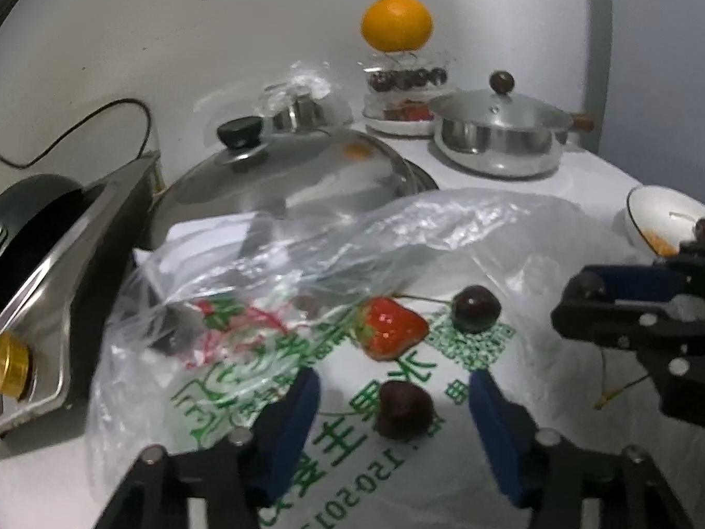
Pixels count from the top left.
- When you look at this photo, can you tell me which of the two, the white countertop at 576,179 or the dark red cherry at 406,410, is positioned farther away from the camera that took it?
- The more distant is the white countertop.
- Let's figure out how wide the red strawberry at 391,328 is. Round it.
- About 0.03 m, judging by the image.
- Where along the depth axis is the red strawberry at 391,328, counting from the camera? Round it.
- It's roughly 0.16 m from the lens.
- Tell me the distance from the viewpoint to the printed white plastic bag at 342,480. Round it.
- Approximately 0.13 m.
